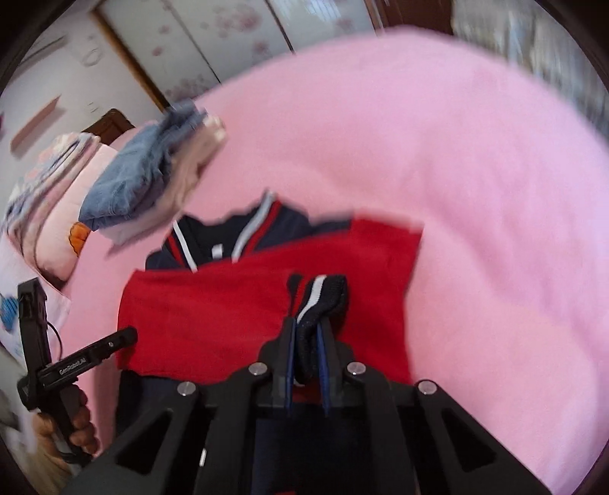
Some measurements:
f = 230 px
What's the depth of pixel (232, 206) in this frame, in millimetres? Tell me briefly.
About 260 millimetres.
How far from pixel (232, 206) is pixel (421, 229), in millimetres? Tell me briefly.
Somewhere around 204 millimetres.
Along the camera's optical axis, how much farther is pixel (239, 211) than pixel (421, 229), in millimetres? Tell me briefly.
77 millimetres.
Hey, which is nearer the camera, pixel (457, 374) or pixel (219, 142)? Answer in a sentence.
Pretty sure it's pixel (457, 374).
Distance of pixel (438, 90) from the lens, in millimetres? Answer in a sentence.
I'd estimate 245 millimetres.
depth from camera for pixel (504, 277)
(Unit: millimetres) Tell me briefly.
Somewhere near 116 millimetres.
